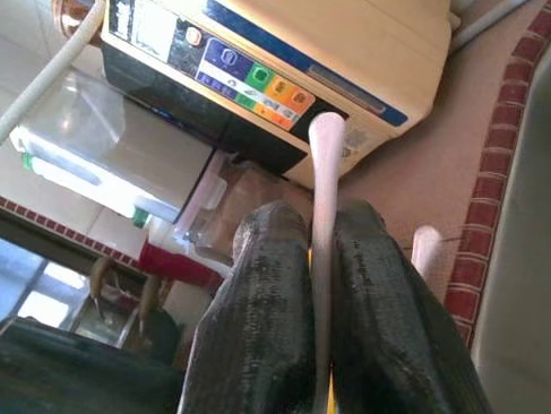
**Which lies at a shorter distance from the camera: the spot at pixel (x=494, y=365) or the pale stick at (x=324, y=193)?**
The pale stick at (x=324, y=193)

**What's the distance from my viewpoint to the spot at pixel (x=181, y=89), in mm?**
Approximately 448 mm

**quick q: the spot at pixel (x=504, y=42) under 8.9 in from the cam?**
No

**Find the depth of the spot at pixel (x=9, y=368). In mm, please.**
Approximately 437 mm

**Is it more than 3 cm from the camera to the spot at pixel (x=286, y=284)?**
Yes

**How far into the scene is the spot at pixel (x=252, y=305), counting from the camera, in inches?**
Approximately 2.4 in

